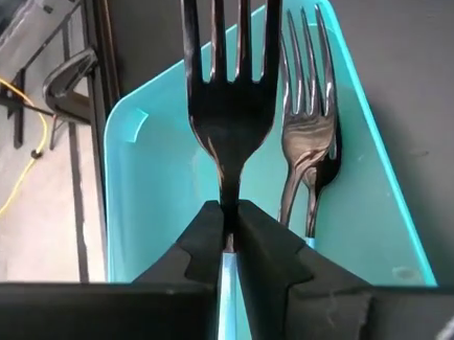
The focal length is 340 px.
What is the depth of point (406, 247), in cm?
14.3
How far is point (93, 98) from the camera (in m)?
0.304
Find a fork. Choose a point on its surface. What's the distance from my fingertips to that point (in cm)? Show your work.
Where the fingertips would meet: at (226, 214), depth ≈ 11.0 cm
Fork: at (311, 125), depth ≈ 14.5 cm
Forward = object depth - fingertip depth = 14.5 - 11.0 = 3.5 cm
Right of the fingertips ≈ 4.0 cm
Down from the fingertips ≈ -3.2 cm
Straight-line distance = √(forward² + right² + down²) = √(3.5² + 4.0² + (-3.2)²) = 6.2 cm
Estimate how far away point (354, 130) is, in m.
0.165
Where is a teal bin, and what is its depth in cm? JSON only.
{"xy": [162, 183], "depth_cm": 20.7}
